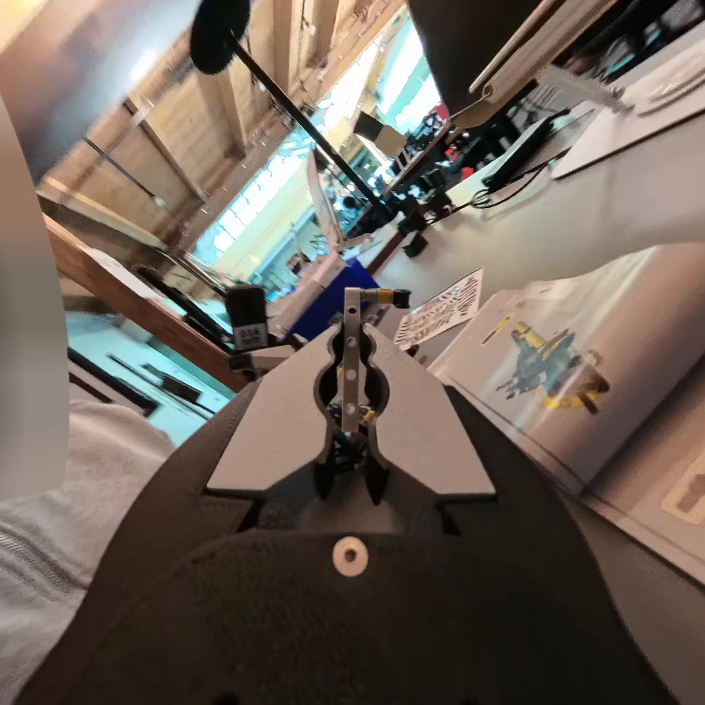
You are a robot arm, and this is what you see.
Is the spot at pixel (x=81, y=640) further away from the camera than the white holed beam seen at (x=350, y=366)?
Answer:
no
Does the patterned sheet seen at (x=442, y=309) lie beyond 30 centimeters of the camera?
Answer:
yes
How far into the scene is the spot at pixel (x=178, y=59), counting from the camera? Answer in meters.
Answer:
3.127
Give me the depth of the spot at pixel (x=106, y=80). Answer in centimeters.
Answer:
190.1
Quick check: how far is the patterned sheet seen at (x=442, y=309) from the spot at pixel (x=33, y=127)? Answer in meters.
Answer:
2.833
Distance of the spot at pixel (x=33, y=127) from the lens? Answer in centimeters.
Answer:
180.8
